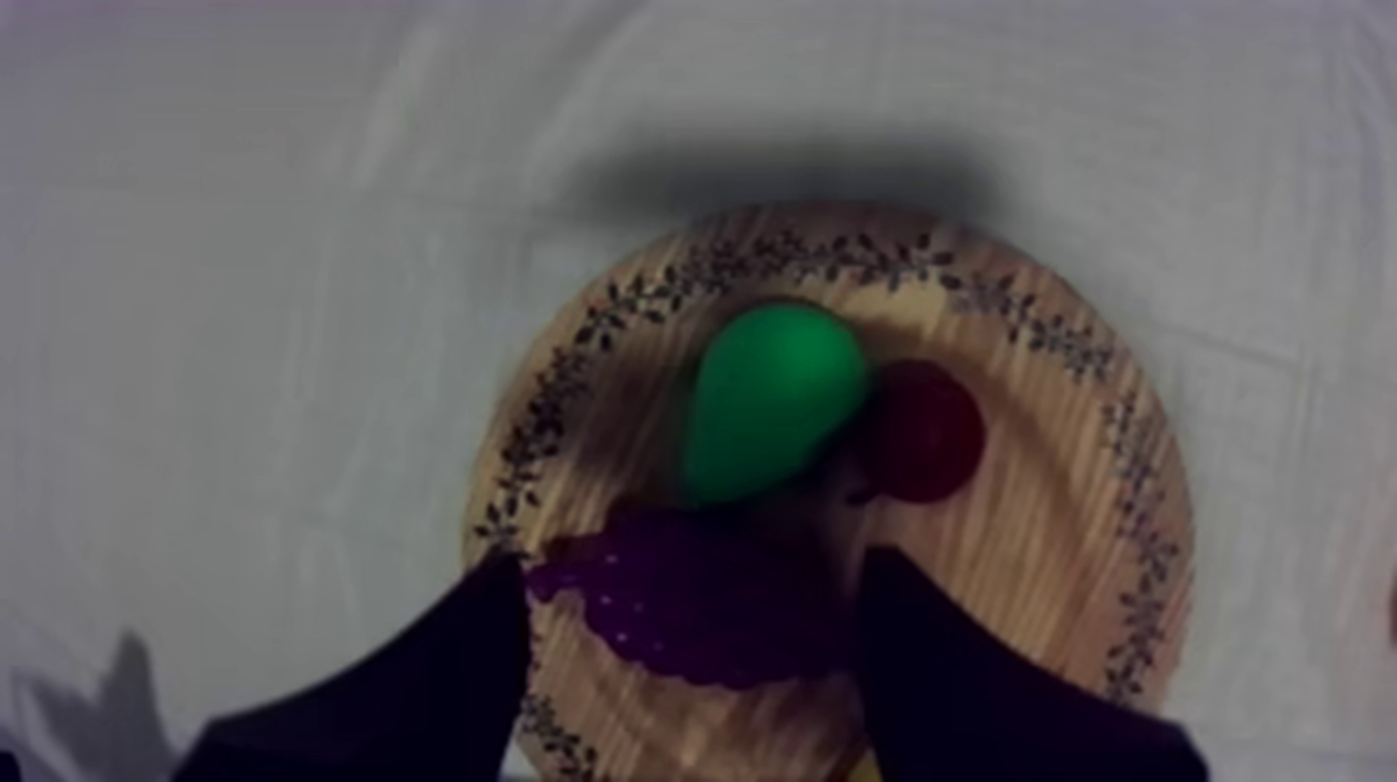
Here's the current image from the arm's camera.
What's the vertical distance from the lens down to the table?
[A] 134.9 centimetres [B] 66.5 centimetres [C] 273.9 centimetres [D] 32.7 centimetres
D

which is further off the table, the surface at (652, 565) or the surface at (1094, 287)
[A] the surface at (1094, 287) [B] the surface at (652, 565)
B

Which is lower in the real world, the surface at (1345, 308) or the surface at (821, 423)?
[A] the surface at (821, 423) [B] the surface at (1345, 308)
B

